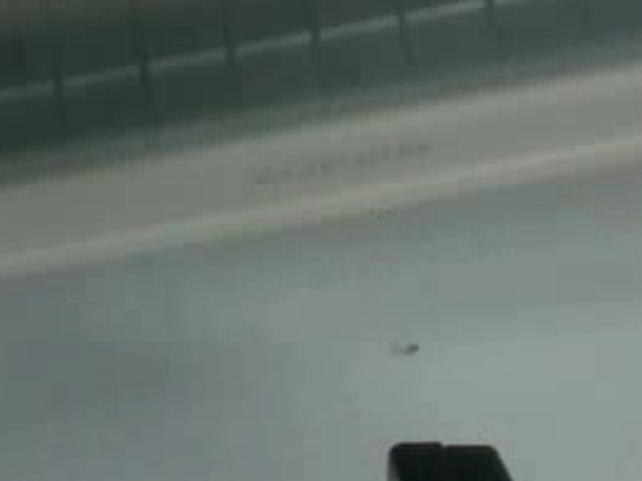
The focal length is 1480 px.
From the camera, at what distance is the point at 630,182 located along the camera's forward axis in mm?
423

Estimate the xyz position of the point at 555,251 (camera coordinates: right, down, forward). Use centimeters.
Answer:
(6.4, 0.3, 41.2)

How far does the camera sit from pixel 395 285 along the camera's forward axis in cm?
41.2

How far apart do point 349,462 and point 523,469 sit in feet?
0.144

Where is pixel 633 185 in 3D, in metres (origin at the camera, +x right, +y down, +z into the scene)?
(0.087, -0.015, 0.423)

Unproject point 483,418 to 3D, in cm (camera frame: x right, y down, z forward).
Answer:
(4.2, 4.6, 38.6)

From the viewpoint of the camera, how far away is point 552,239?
16.31 inches

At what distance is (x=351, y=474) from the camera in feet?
1.256

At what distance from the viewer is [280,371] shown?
401 millimetres

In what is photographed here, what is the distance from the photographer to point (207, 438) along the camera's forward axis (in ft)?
1.291

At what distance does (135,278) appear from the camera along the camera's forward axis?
425mm

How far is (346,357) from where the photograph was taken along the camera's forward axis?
0.402 metres

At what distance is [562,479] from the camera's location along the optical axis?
37.5 cm
